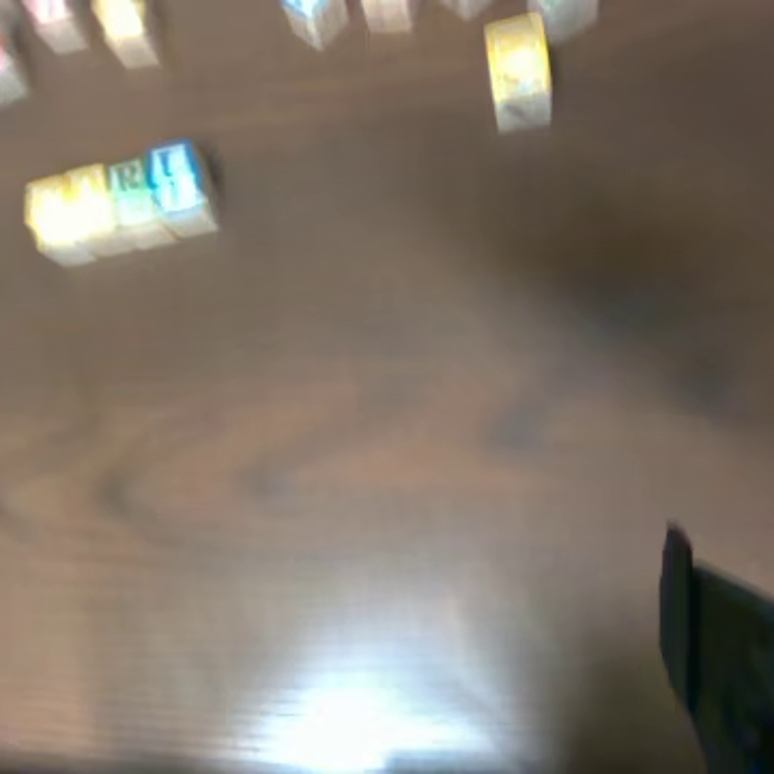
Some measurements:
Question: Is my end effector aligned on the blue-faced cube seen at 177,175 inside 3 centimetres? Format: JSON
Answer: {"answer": false}

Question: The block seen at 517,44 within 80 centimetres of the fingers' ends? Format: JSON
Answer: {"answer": true}

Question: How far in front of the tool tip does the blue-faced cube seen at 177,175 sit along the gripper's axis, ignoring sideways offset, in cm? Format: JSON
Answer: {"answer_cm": 38.1}

